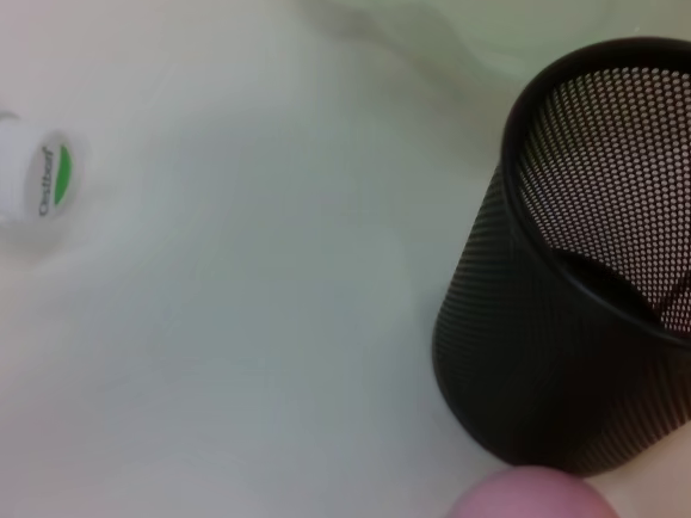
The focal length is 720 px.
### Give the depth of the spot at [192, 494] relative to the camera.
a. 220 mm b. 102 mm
a

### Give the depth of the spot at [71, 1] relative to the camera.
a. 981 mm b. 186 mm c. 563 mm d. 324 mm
d

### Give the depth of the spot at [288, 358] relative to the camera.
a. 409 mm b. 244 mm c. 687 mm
b

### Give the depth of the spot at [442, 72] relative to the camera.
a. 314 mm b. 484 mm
a

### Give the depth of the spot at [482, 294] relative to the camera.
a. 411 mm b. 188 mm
b

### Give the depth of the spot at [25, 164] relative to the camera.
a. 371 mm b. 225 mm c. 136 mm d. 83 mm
b

